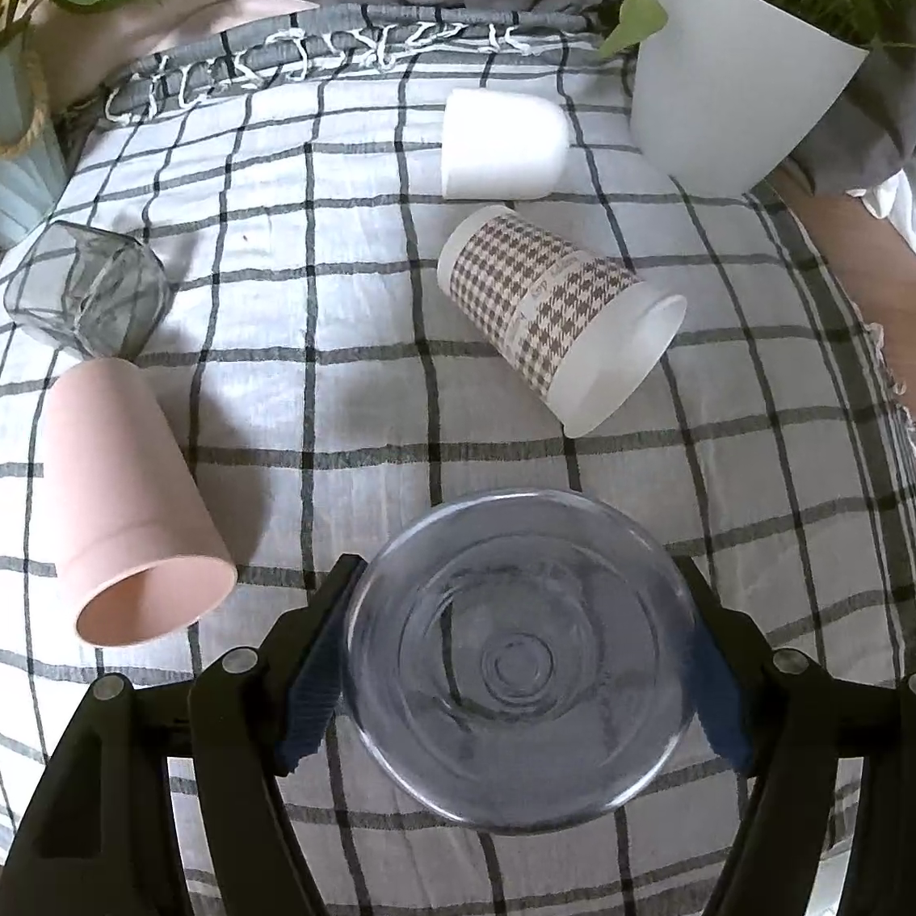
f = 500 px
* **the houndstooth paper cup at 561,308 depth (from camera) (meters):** 0.18
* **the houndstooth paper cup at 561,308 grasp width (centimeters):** 6
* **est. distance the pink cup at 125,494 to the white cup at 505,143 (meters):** 0.23
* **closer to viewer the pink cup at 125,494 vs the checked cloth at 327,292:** pink cup
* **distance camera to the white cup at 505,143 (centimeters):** 22
